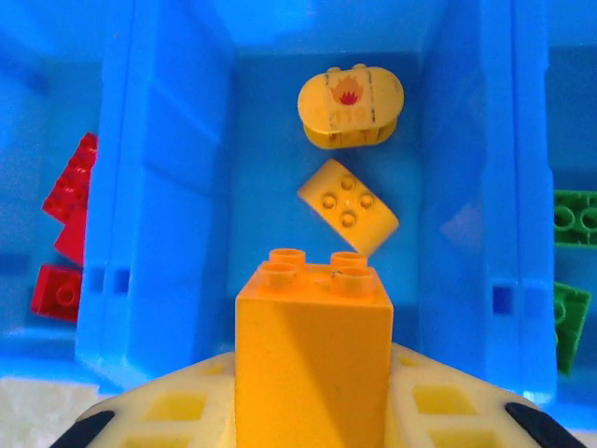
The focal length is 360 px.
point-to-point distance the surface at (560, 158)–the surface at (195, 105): 22.6 cm.
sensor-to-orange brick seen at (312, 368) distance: 7.0 cm.
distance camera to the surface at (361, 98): 21.6 cm.
